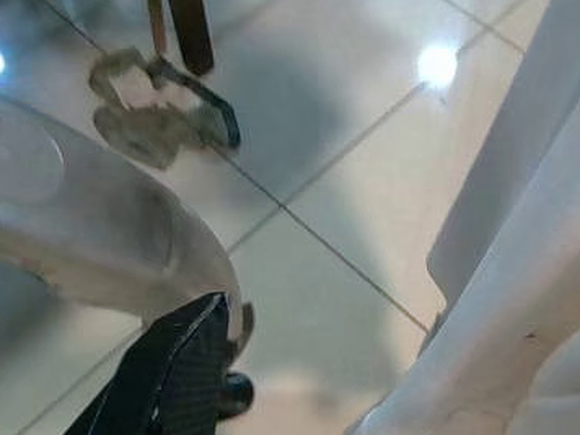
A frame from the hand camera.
Between the point at [162, 383] and the point at [375, 305], the nearer to the camera turns out to be the point at [162, 383].
The distance between the lens and the point at [48, 279] is 0.41 m.
Seen from the camera, the point at [349, 281] lies at a depth of 0.95 m.
The depth at the point at [181, 432] is 0.09 m.
